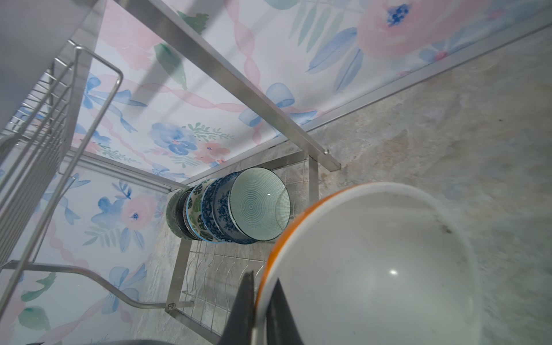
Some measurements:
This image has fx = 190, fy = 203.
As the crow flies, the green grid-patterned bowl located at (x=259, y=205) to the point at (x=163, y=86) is 12 inches.
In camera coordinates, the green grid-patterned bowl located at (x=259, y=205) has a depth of 13 inches.
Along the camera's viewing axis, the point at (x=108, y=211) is 30 inches out.
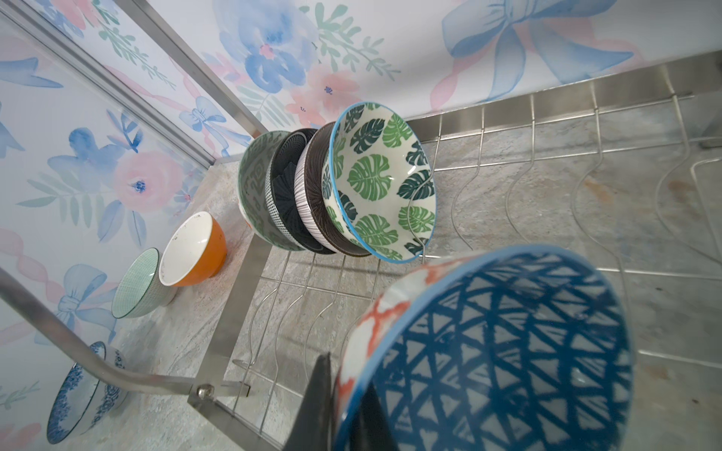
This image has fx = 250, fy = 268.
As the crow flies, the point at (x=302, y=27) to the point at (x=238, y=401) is 17 inches.
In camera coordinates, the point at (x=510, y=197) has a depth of 9 inches.
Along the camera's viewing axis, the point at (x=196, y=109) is 21 inches out.
